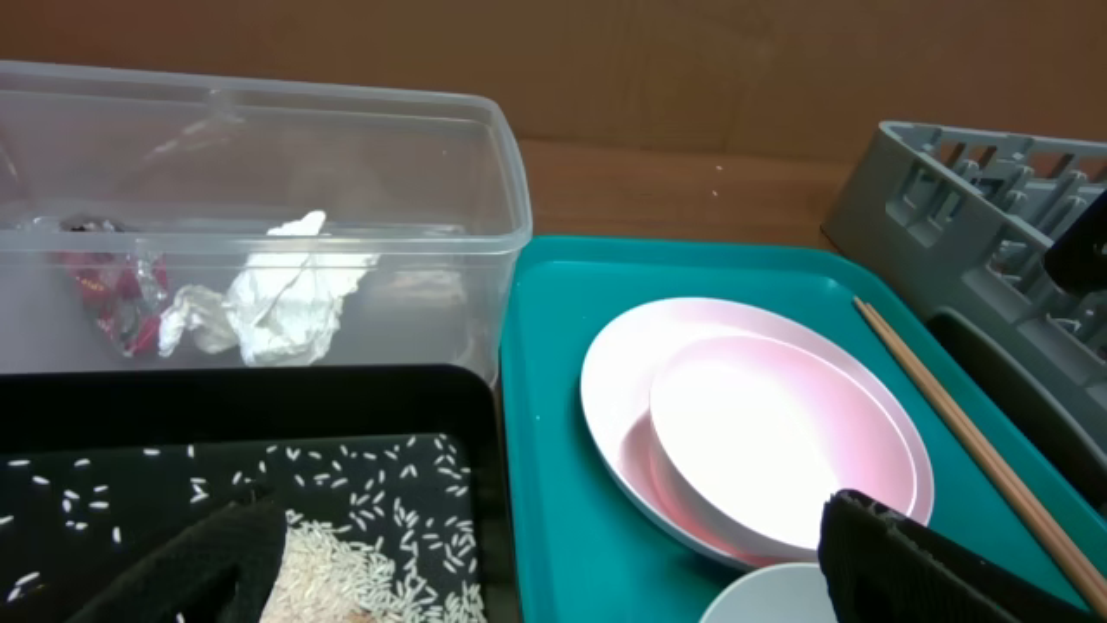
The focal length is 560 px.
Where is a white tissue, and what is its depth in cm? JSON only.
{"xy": [274, 314], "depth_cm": 25.7}
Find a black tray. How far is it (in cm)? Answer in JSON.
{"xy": [97, 412], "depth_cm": 24.3}
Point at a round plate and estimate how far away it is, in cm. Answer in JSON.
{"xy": [670, 322], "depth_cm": 36.0}
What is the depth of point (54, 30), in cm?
49.6
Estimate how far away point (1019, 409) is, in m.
0.343
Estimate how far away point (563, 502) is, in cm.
26.9
